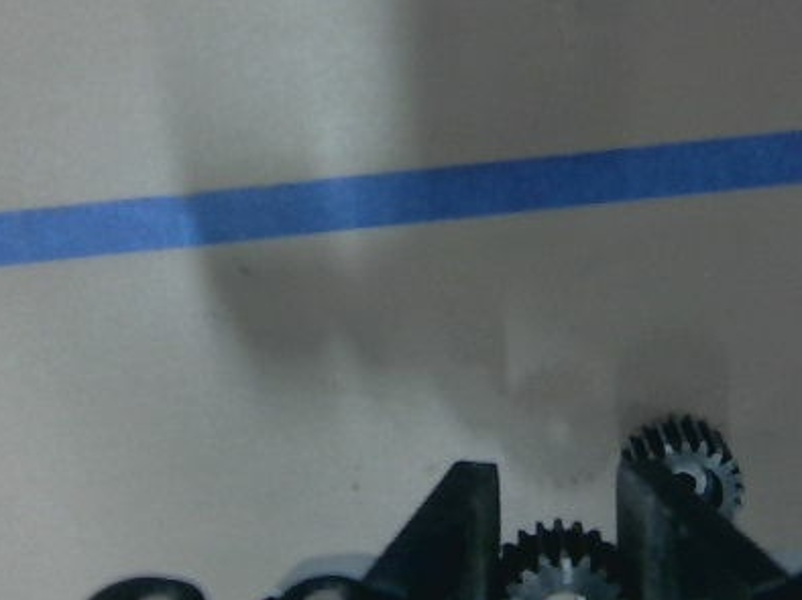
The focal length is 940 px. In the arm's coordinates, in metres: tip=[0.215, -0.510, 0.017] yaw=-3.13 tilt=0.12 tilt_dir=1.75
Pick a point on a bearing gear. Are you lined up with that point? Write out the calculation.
Bearing gear: at (560, 598)
Where the gripper would land: (554, 503)
Gap right in the picture ~ -0.001 m
Gap up in the picture ~ -0.003 m
Picture right, in the arm's axes = (cos(yaw), sin(yaw)) = (cos(-3.13), sin(-3.13)) = (-1.000, -0.012)
Picture up, in the arm's axes = (-sin(yaw), cos(yaw)) = (0.012, -1.000)
Move = gap right * picture right + gap up * picture up = -0.001 * (-1.000, -0.012) + (-0.003) * (0.012, -1.000) = (0.001, 0.003) m
Goal = tip + move = (0.215, -0.510) + (0.001, 0.003) = (0.216, -0.507) m
Length of the move = sqrt(0.001**2 + 0.003**2) = 0.003 m
Lined up (within 0.02 m)? 0.003 < 0.02, so yes
